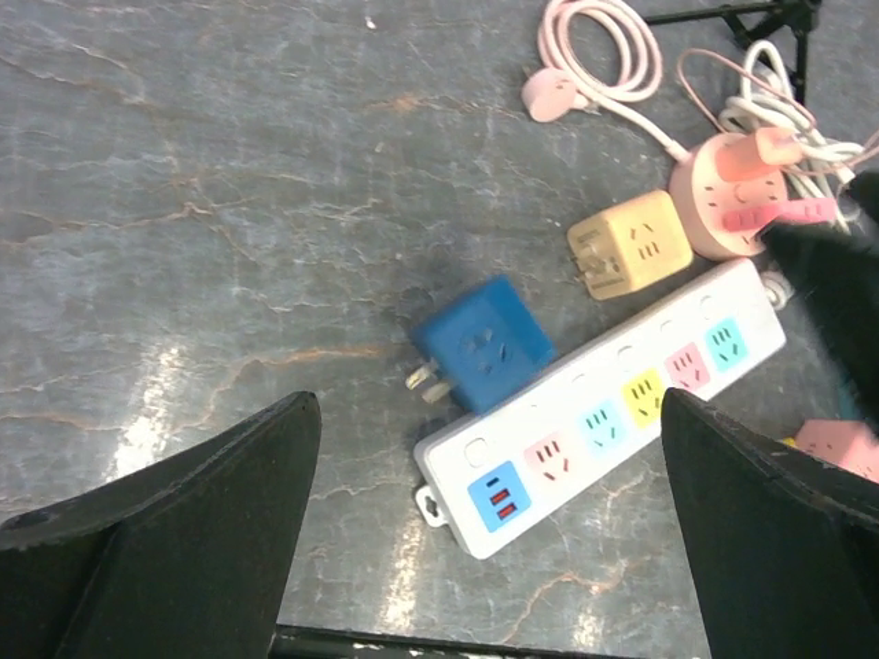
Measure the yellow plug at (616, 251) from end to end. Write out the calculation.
Real size ≈ 7.5 cm
Edge pixels: (578, 266), (682, 226)
Size in the image = √((682 - 578)² + (266 - 226)²) = 111 px
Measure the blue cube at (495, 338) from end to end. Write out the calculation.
Real size ≈ 6.3 cm
Edge pixels: (441, 377), (531, 314)
Size in the image = √((531 - 441)² + (377 - 314)²) = 110 px
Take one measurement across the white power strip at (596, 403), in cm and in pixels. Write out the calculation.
Real size ≈ 8.1 cm
Edge pixels: (569, 357), (628, 458)
Size in the image = √((628 - 569)² + (458 - 357)²) = 117 px
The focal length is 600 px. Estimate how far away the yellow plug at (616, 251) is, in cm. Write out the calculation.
Depth = focal length · real size / size in the image = 600 · 7.5 / 111 = 40.5 cm
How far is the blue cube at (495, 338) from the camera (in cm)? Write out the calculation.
Depth = focal length · real size / size in the image = 600 · 6.3 / 110 = 34.4 cm
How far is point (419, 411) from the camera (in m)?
0.381
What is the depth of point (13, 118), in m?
0.311
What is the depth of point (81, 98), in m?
0.324
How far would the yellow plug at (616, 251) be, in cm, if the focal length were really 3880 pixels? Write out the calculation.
Depth = focal length · real size / size in the image = 3880 · 7.5 / 111 = 262.2 cm
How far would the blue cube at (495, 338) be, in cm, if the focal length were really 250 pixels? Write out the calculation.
Depth = focal length · real size / size in the image = 250 · 6.3 / 110 = 14.3 cm
